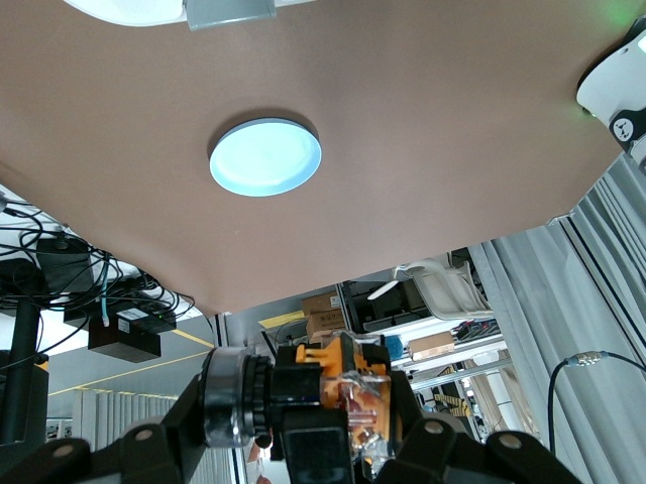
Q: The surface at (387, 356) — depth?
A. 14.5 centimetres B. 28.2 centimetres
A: A. 14.5 centimetres
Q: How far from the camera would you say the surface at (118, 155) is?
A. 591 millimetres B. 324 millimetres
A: A. 591 millimetres
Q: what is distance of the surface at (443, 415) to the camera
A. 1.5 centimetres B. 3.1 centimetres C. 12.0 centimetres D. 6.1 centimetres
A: C. 12.0 centimetres
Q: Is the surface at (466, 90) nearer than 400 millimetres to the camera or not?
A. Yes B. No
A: B. No
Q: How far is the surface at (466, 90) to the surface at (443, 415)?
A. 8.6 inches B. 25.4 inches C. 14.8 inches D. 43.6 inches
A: B. 25.4 inches
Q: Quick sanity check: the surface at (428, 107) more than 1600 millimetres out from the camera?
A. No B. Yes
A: A. No
